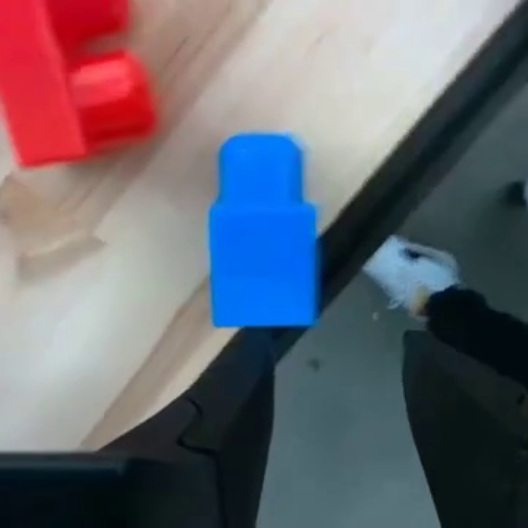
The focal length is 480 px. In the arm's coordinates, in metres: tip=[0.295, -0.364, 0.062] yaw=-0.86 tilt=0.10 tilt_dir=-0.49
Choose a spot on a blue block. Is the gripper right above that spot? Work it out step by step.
Blue block: pixel (264, 219)
Where the gripper would land: (319, 295)
Error right in the image ≈ -0.016 m
Error up in the image ≈ 0.023 m
Image right, in the arm's axes = (cos(yaw), sin(yaw)) = (cos(-0.86), sin(-0.86)) = (0.652, -0.758)
Image up, in the arm's axes = (-sin(yaw), cos(yaw)) = (0.758, 0.652)
Move = error right × image right + error up × image up = -0.016 × (0.652, -0.758) + 0.023 × (0.758, 0.652) = (0.007, 0.027) m
Goal = tip + move = (0.295, -0.364) + (0.007, 0.027) = (0.302, -0.337) m
Distance to move = √(0.007² + 0.027²) = 0.028 m
Lined up (within 0.02 m)? 0.028 ≥ 0.02, so no
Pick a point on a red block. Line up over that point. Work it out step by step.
Red block: pixel (75, 96)
Where the gripper would land: (319, 295)
Error right in the image ≈ -0.066 m
Error up in the image ≈ 0.057 m
Image right, in the arm's axes = (cos(yaw), sin(yaw)) = (cos(-0.86), sin(-0.86)) = (0.652, -0.758)
Image up, in the arm's axes = (-sin(yaw), cos(yaw)) = (0.758, 0.652)
Move = error right × image right + error up × image up = -0.066 × (0.652, -0.758) + 0.057 × (0.758, 0.652) = (0.000, 0.087) m
Goal = tip + move = (0.295, -0.364) + (0.000, 0.087) = (0.295, -0.277) m
Distance to move = √(0.000² + 0.087²) = 0.087 m
Lined up before moving (within 0.02 m)? 0.087 ≥ 0.02, so no
